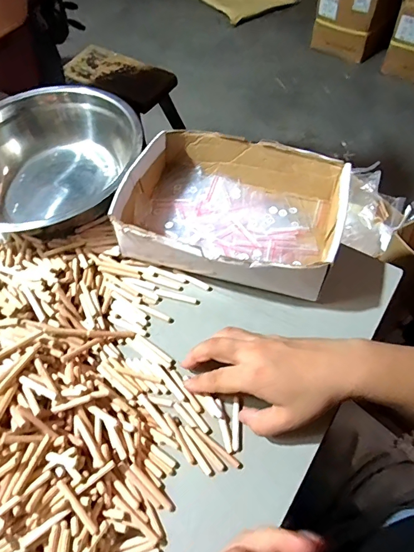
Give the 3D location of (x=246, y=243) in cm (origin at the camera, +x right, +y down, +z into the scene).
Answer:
(4.6, -3.8, 45.3)

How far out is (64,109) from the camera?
510 mm

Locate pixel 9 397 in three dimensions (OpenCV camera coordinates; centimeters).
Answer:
(-17.4, 10.6, 34.2)

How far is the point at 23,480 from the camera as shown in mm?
316

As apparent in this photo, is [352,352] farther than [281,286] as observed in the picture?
No

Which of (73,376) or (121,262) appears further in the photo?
(121,262)

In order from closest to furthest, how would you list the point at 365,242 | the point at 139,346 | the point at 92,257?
the point at 139,346 < the point at 92,257 < the point at 365,242

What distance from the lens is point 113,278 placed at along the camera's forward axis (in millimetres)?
452

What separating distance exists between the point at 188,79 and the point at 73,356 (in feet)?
5.357

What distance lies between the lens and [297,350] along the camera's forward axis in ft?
1.121

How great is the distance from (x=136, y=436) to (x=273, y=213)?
0.299 m

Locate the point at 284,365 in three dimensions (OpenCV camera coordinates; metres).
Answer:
(0.066, 0.077, 0.334)

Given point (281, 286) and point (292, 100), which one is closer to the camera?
point (281, 286)

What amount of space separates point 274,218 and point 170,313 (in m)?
0.173

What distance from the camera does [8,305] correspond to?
1.316 feet

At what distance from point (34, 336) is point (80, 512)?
0.161 metres

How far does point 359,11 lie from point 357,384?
2010mm

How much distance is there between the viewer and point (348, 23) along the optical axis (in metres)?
1.841

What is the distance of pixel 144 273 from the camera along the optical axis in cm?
45.9

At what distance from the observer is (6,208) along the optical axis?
53.0cm

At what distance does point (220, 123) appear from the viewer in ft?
5.584

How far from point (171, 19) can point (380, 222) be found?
4.610ft

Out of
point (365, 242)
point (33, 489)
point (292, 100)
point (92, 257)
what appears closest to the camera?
point (33, 489)
